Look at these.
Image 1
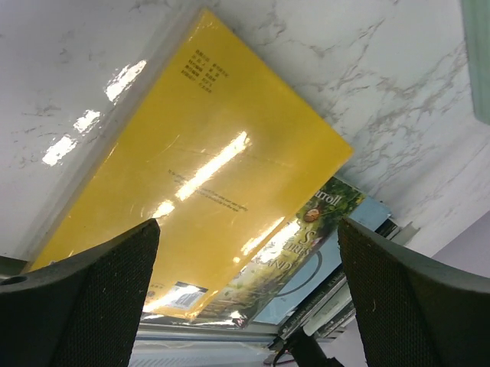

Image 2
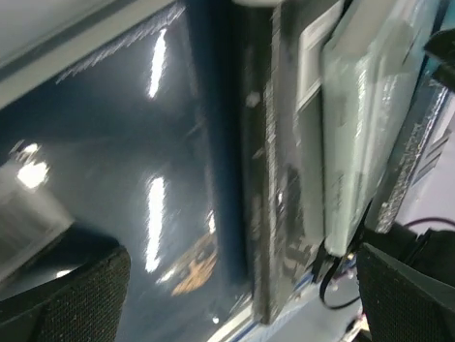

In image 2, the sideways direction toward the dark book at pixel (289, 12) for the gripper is right.
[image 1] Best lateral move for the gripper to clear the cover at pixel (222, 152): right.
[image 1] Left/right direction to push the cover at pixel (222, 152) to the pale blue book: right.
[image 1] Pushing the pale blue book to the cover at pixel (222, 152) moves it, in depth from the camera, closer
